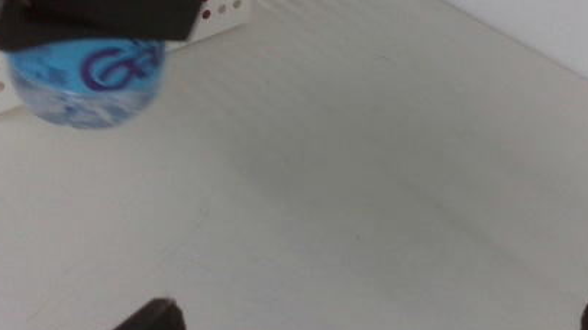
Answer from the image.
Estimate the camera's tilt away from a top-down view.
45 deg
